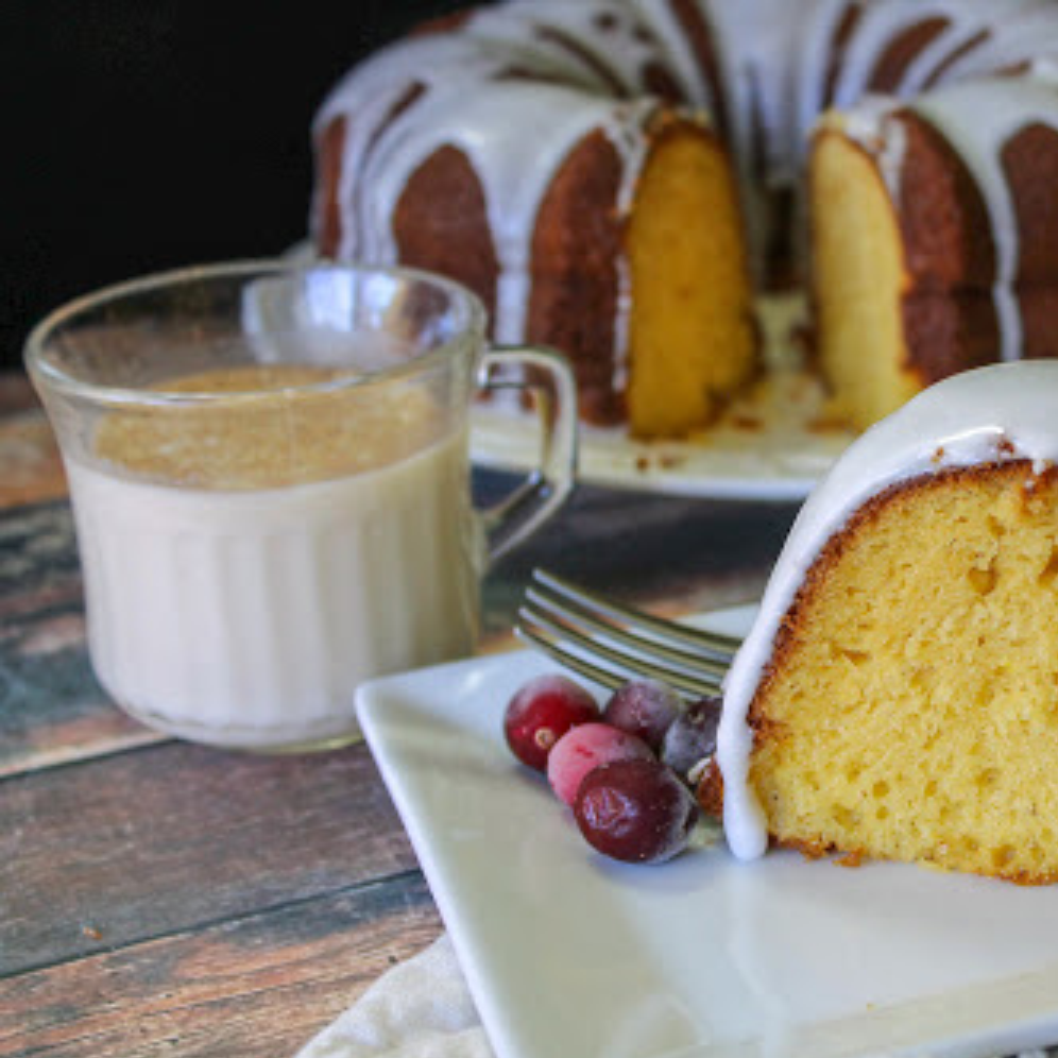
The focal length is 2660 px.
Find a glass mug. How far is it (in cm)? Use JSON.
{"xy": [282, 485], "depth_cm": 46.8}
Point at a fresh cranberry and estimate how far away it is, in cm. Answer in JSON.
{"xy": [635, 811], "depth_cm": 40.6}
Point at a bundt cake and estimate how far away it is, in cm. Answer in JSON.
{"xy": [1030, 642], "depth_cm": 41.4}
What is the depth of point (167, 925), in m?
0.428
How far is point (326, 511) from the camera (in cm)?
47.3
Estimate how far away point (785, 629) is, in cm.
41.5
